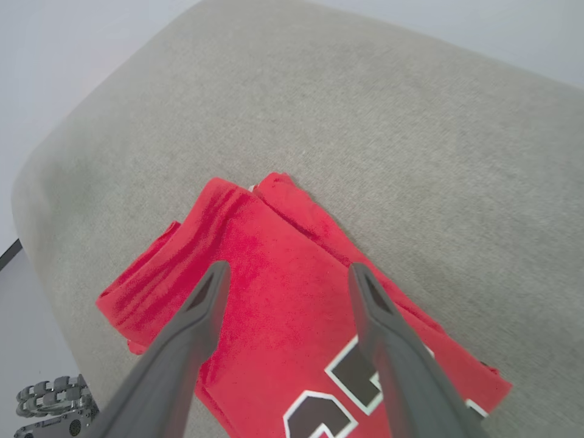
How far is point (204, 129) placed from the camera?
13.37 inches

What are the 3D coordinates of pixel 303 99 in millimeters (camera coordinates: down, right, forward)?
(-128, 12, 319)

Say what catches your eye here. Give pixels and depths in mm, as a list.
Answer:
- red garment (273, 243): 204 mm

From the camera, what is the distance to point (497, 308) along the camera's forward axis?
0.189 meters

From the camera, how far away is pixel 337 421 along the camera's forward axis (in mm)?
152

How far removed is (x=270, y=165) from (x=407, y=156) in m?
0.123

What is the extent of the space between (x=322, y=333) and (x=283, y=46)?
352mm

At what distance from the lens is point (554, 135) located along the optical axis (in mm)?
232

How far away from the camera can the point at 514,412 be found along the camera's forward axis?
0.545 ft

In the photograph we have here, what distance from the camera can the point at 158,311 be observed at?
0.191m

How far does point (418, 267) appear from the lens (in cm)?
21.1

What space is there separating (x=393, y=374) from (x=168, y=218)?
10.93 inches

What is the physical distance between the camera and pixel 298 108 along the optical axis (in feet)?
1.029

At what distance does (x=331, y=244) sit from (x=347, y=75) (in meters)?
0.203

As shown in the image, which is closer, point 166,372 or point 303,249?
point 166,372

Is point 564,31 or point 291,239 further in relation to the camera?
point 564,31

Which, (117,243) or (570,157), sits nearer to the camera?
(570,157)

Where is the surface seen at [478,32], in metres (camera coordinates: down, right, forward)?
(-0.253, 0.253, 0.400)
